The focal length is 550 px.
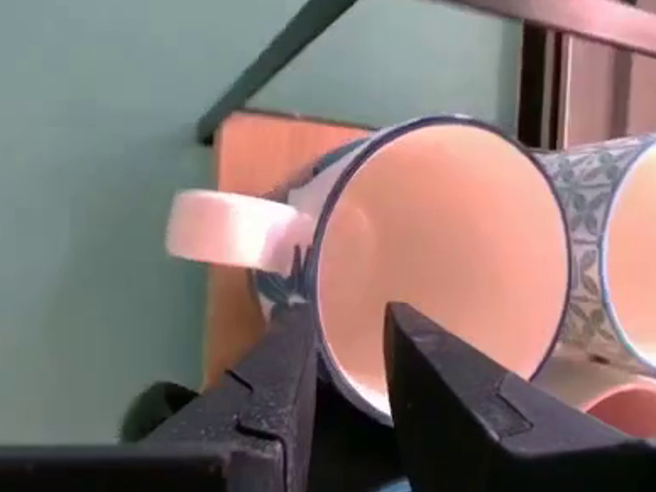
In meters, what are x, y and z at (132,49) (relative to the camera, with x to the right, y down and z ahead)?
(-0.095, -0.095, 0.261)

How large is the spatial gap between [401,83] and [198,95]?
0.122 metres

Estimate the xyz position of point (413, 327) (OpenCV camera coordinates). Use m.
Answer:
(0.015, 0.014, 0.094)

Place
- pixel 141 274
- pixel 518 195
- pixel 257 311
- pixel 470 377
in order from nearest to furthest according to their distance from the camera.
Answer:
pixel 470 377 < pixel 518 195 < pixel 257 311 < pixel 141 274

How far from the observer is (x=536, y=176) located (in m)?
0.165

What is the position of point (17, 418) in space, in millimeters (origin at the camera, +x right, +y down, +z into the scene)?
(-142, 79, 245)

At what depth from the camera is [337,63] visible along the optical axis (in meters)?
0.307

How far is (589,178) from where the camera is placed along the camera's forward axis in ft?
0.609

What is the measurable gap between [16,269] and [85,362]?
54 millimetres

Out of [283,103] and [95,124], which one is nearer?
[95,124]

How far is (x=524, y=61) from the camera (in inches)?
14.19

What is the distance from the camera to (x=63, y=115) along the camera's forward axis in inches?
9.80

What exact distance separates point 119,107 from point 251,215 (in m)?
0.144

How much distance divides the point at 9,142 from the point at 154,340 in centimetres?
11.4

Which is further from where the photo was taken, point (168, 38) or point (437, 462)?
point (168, 38)

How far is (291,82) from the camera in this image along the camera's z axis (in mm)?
296

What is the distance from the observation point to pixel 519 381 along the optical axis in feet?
0.244

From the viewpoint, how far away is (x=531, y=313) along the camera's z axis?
17.3 centimetres

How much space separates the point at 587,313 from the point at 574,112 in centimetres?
23.9

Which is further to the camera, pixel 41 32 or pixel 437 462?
pixel 41 32

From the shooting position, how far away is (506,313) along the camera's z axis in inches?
6.89

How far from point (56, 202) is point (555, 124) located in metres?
0.298

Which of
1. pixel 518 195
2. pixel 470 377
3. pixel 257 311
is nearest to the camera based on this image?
pixel 470 377
